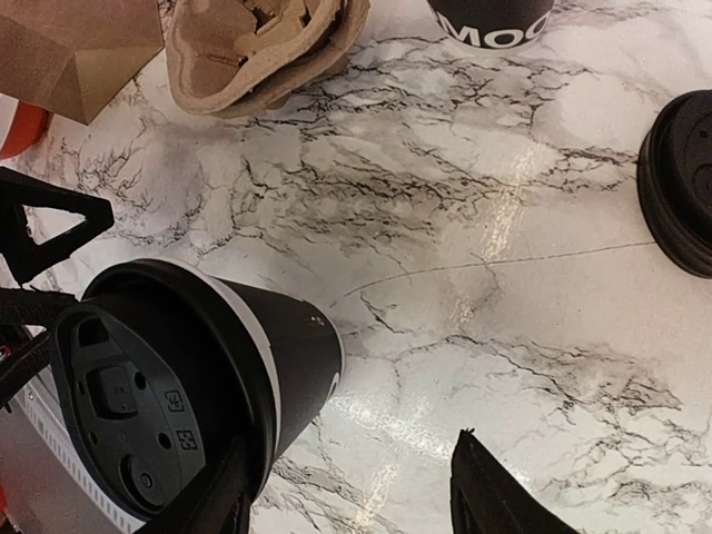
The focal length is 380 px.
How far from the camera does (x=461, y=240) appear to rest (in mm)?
181

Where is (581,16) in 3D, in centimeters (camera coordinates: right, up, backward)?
(13.3, 14.0, -15.8)

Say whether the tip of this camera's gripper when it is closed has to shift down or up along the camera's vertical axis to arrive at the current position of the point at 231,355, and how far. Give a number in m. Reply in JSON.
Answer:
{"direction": "up", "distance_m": 0.029}

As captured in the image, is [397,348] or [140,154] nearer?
[397,348]

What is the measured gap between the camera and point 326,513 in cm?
20.0

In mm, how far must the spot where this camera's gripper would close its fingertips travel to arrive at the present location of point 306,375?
44

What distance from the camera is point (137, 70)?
27.7cm

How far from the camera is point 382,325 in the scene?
19.4 centimetres

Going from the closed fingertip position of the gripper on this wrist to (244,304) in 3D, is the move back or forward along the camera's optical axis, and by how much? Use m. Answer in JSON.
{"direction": "forward", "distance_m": 0.019}

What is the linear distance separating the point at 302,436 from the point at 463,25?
23.5 centimetres

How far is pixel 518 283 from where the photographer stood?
0.17 meters

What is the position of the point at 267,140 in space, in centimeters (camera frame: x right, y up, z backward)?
(-4.8, 7.5, -22.3)

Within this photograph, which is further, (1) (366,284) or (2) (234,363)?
(1) (366,284)

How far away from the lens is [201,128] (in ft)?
0.80

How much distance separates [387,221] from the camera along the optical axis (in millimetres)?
195

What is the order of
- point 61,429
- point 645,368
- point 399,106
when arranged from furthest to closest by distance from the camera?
point 61,429 → point 399,106 → point 645,368

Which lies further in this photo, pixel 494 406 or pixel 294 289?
pixel 294 289

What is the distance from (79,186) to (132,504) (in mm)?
317

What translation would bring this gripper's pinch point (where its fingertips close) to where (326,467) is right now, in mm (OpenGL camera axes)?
(-13, -66, -108)

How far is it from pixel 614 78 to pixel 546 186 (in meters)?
0.08

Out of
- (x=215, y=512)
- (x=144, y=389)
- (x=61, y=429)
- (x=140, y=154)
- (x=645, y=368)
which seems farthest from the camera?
(x=61, y=429)

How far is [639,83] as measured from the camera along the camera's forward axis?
147mm

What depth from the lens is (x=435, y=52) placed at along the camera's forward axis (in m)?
0.19

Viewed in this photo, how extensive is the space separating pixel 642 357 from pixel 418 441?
0.404 ft

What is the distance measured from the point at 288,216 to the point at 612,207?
0.17m

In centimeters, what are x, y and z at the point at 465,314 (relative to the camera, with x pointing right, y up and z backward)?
(5.8, -2.4, -17.9)

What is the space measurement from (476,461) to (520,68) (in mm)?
188
